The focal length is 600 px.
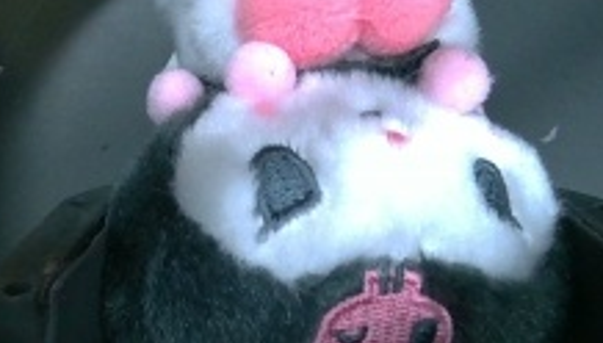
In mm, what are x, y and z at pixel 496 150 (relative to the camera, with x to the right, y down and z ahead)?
(24, -3, 75)

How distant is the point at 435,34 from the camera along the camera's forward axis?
77mm

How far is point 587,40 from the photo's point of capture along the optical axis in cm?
14.4

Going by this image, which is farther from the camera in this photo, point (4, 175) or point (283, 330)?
point (4, 175)

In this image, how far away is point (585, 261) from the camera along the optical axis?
7.8cm

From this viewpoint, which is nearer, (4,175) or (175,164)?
(175,164)

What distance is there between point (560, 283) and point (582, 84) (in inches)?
3.26

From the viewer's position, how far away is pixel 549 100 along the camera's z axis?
14.3cm

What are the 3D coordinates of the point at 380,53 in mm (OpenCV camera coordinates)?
(10, -14, 75)

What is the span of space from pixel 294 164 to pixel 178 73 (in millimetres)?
25

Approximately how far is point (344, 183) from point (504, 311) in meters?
0.024

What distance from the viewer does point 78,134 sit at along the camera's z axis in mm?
135

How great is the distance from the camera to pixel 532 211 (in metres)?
0.075

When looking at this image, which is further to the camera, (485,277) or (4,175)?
(4,175)

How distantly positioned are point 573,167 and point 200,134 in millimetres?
106

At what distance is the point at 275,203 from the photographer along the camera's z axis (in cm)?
6.4

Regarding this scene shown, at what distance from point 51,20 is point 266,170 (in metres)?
0.091

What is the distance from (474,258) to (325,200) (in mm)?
19

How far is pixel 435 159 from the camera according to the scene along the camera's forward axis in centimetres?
7.1

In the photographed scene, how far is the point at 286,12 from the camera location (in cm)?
7.0

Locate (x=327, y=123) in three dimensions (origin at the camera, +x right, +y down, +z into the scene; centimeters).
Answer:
(0.3, -0.5, 6.9)
